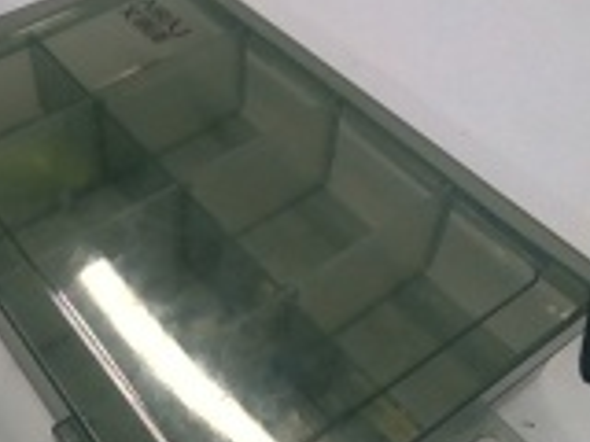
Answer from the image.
[INFO] the spot at (436, 160) camera range: 24.6 cm.
[INFO] the spot at (130, 82) depth: 26.3 cm.
[INFO] 3D distance between the spot at (436, 160) and the spot at (525, 344): 6.3 cm.
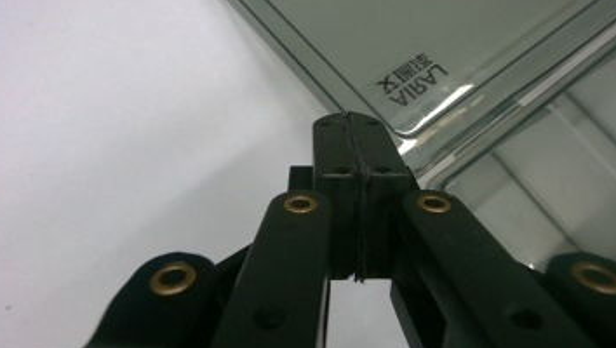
[INFO] the spot at (576, 265) camera range: 6.2 cm.
[INFO] the spot at (441, 195) depth: 8.1 cm.
[INFO] 3D distance between the spot at (576, 265) and the spot at (441, 195): 2.7 cm.
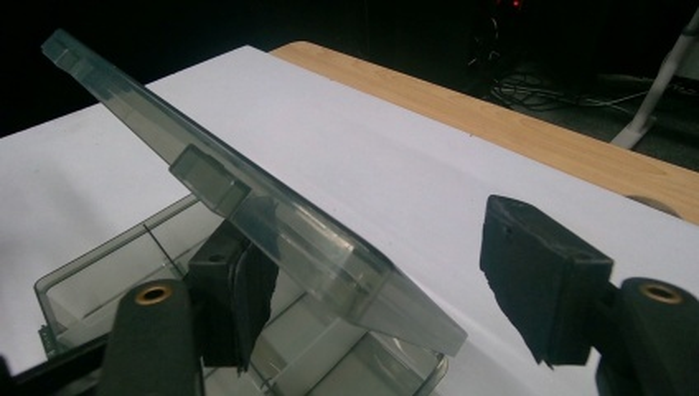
[INFO] the spot at (210, 45) camera range: 95.7 cm.
[INFO] the spot at (534, 134) depth: 37.5 cm.
[INFO] 3D distance between the spot at (370, 121) and the spot at (625, 117): 160.7 cm.
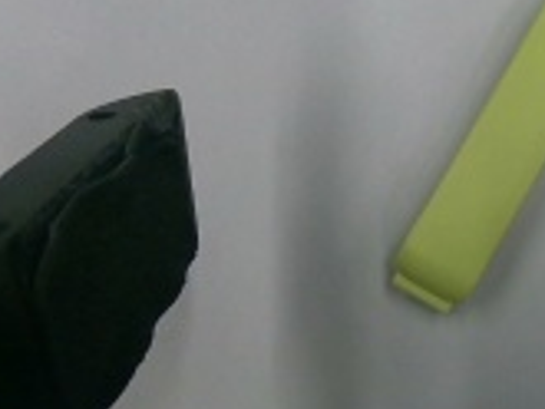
[INFO] the spot at (61, 70) camera range: 13.4 cm.
[INFO] the spot at (275, 103) depth: 12.6 cm.
[INFO] 3D distance between the spot at (348, 74) and the spot at (41, 249): 6.7 cm.
